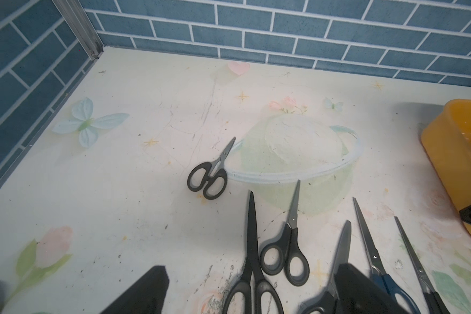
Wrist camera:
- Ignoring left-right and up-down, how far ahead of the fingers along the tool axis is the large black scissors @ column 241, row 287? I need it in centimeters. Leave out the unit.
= 6.6
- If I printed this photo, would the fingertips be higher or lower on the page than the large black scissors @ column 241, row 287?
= higher
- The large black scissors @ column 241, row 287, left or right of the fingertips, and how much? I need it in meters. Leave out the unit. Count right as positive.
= -0.011
